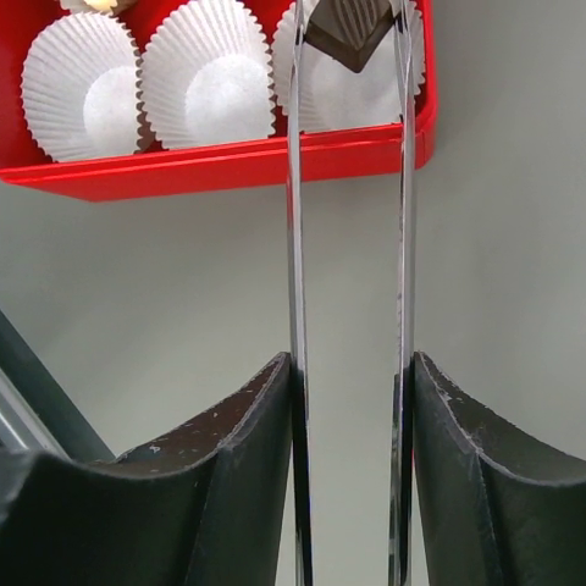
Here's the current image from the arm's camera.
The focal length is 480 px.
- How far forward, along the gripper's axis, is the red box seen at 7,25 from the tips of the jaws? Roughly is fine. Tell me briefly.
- Around 163 millimetres to go.
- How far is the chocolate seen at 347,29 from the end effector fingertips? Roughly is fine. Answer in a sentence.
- The gap is 118 millimetres.
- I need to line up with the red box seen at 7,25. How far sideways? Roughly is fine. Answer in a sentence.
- It's 164 millimetres left.
